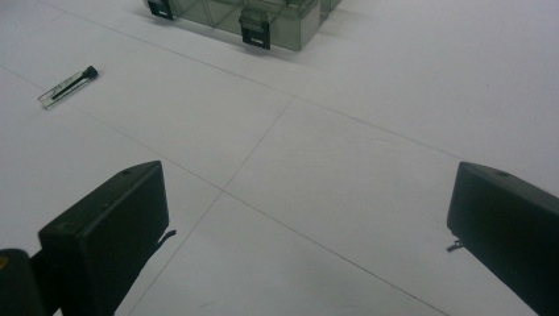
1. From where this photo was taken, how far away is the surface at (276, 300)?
151 millimeters
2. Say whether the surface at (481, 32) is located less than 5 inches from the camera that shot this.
no
